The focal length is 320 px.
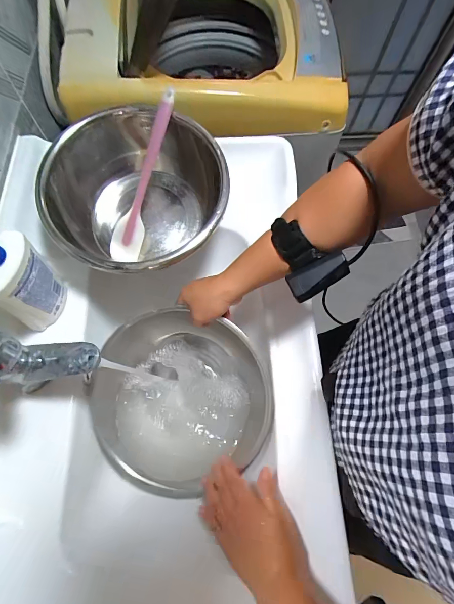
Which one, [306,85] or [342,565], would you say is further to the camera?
[306,85]

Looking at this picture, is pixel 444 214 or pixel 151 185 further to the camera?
pixel 151 185

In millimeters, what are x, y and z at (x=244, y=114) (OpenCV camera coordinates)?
(32, -355, 607)

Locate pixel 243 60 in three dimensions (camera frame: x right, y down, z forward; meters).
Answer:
(0.046, -0.704, 0.939)

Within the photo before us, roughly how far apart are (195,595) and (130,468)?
0.578 feet

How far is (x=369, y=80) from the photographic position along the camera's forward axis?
1.35 meters

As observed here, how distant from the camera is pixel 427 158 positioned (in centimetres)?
25.1

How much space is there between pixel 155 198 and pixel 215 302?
0.27m

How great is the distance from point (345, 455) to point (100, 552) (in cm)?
34.8

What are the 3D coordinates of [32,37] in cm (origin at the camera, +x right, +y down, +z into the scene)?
(-37.7, -51.3, 61.5)

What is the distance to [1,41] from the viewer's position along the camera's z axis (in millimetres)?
519

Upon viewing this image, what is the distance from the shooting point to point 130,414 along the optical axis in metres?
0.50

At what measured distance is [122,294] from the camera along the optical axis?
56.4 cm

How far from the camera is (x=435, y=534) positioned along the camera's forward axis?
6.88 inches

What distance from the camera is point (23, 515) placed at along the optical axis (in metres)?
0.39

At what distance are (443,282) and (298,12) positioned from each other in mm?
770

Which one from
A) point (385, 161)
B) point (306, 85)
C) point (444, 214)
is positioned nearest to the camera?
point (444, 214)

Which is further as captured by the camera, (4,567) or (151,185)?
(151,185)

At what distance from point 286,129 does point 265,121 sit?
1.95 inches

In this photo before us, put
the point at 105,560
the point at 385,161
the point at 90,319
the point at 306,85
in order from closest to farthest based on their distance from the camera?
the point at 385,161, the point at 105,560, the point at 90,319, the point at 306,85

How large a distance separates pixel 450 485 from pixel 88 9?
0.92 metres

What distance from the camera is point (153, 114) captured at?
0.49 m

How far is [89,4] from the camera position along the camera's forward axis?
63.7 centimetres
